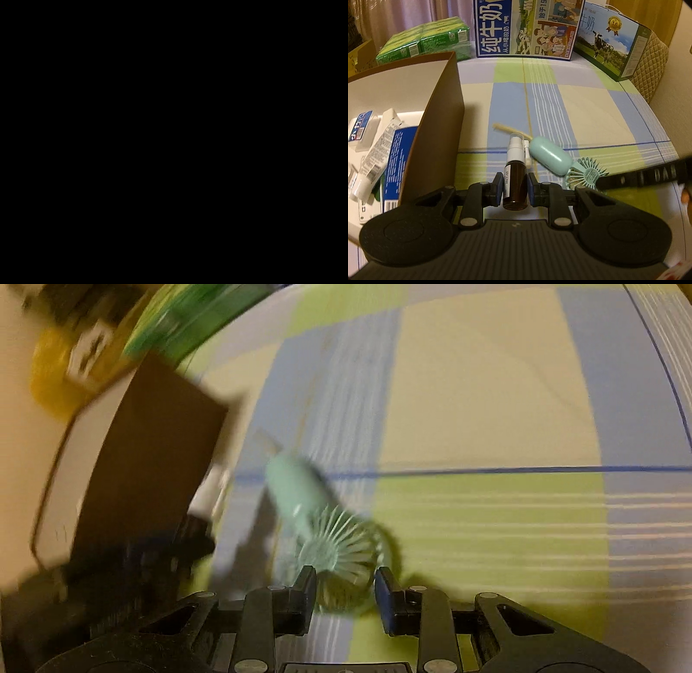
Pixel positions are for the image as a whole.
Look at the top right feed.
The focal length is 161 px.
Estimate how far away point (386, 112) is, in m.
0.218
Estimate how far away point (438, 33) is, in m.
0.314
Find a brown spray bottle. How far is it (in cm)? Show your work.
Location: (515, 183)
Edges: (503, 172), (526, 172)
Size in the image = 526 - 503 = 23 px
Physical size ~ 2.2 cm
Depth = focal length * physical size / size in the image = 161 * 2.2 / 23 = 15.4 cm
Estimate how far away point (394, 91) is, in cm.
22.7
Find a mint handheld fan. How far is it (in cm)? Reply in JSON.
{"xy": [550, 158], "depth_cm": 21.9}
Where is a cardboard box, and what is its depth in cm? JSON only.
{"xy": [434, 121], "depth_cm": 14.0}
